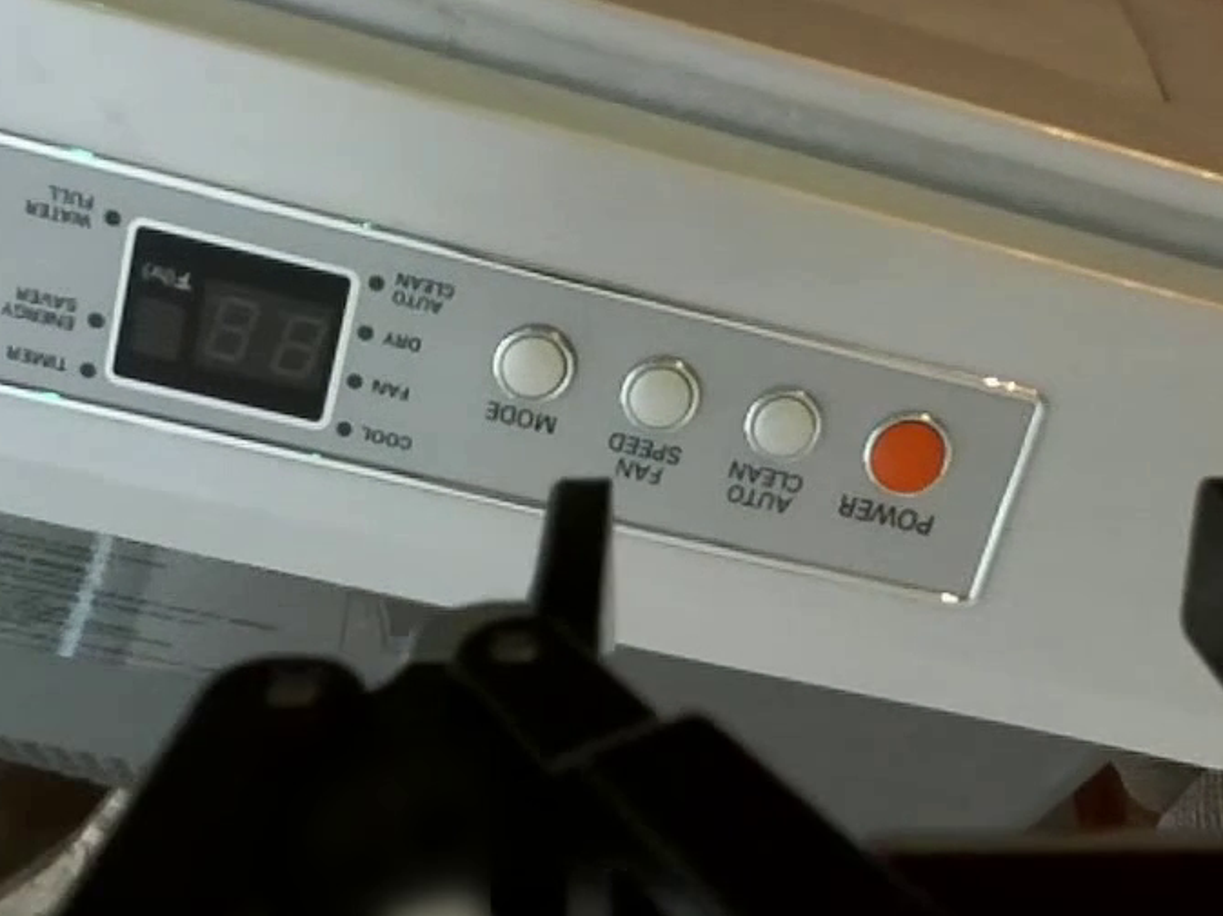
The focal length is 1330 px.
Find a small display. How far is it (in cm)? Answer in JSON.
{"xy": [231, 311], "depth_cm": 25.2}
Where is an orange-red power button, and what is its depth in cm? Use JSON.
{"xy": [911, 438], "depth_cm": 26.8}
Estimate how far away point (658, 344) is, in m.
0.258
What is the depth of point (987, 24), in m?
0.296
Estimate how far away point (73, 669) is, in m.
0.336
